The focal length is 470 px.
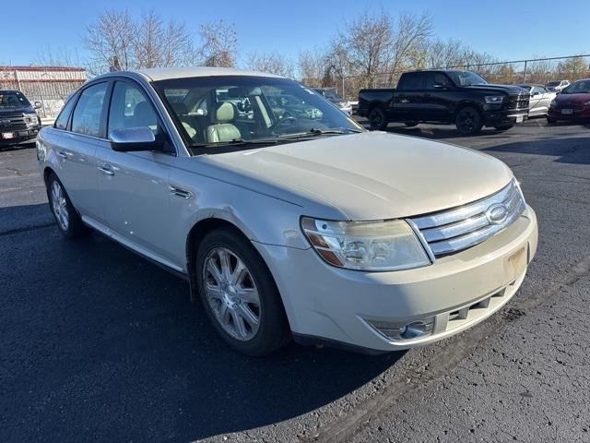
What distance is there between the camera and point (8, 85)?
79.5 feet

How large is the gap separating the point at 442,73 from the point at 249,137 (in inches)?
498

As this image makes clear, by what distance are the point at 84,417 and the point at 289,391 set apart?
1069 mm

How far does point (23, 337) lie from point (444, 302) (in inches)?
111

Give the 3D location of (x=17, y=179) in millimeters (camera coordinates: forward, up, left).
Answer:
(9602, 853, 5632)

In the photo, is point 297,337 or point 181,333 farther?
point 181,333

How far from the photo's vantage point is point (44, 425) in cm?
241

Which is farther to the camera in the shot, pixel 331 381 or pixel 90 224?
pixel 90 224

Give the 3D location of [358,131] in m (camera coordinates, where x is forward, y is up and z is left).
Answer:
(3.97, 0.76, -0.53)

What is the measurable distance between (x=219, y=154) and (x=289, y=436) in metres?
1.72

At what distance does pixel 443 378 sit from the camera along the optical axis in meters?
2.63

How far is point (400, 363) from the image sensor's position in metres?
2.79

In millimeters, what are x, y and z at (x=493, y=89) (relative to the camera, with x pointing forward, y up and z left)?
(13555, 3797, -5702)

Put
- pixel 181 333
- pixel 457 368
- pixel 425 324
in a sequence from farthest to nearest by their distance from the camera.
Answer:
1. pixel 181 333
2. pixel 457 368
3. pixel 425 324

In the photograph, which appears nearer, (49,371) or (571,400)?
(571,400)

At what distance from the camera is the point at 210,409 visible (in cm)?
247

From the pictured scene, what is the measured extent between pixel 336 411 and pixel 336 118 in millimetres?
2527

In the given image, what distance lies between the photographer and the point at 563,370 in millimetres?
2654

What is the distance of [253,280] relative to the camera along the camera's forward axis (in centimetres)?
262

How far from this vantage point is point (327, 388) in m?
2.61

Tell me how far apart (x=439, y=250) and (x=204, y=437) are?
4.78ft

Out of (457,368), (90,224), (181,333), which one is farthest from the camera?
(90,224)

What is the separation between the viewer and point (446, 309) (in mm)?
2270
